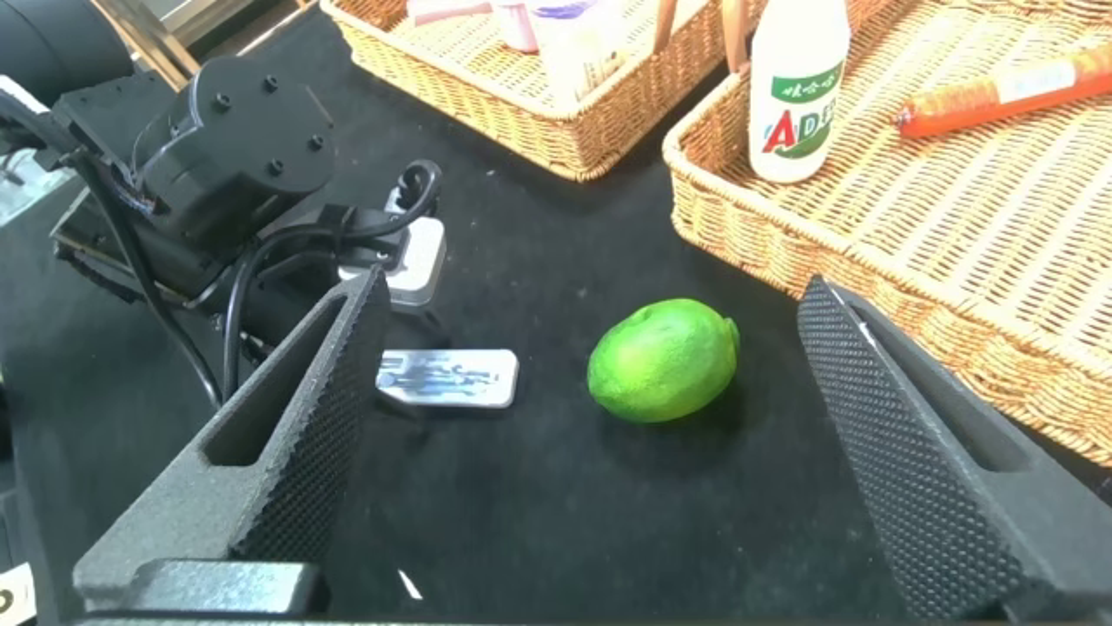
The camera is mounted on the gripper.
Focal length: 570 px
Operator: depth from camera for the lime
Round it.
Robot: 11 inches
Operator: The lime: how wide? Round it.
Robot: 3 inches
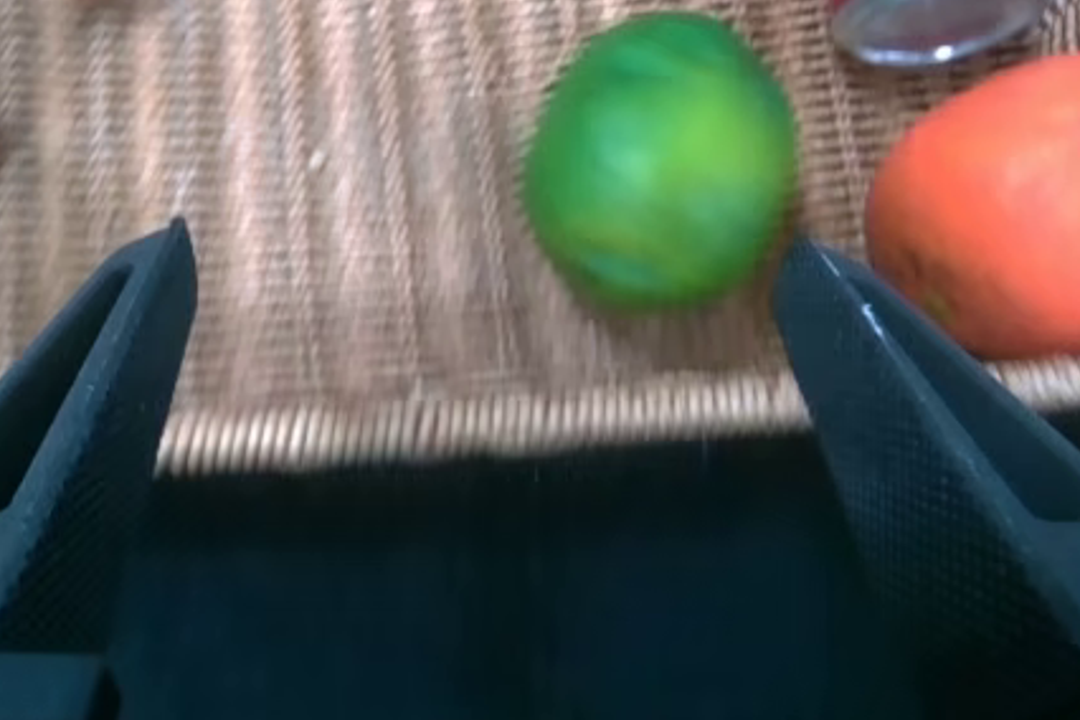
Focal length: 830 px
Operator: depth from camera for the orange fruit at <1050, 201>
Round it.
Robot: 7 inches
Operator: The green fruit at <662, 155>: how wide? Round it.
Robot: 3 inches
